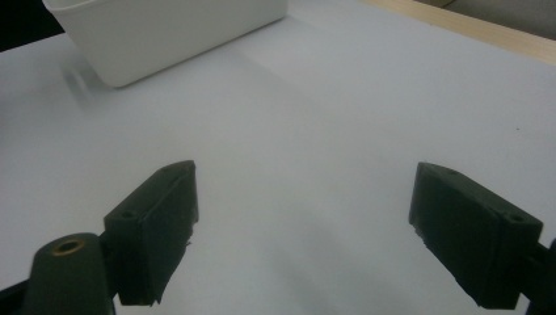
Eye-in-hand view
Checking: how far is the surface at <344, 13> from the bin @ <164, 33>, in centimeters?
About 24.5cm
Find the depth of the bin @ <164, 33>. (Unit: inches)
About 12.4in
